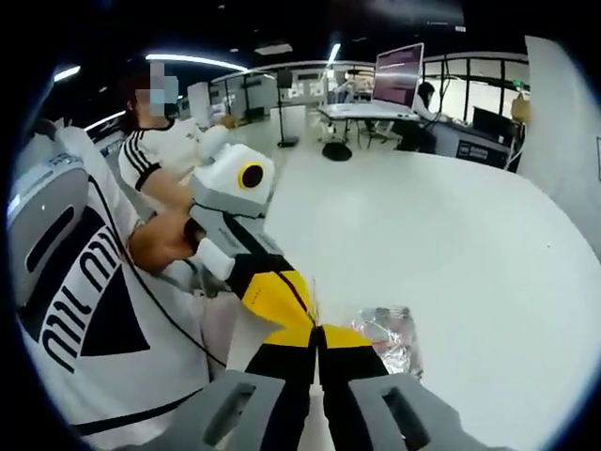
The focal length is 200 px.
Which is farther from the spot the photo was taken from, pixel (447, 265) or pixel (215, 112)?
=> Pixel (215, 112).
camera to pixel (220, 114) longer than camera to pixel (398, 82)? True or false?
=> True.
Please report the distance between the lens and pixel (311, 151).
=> 59.2 centimeters.
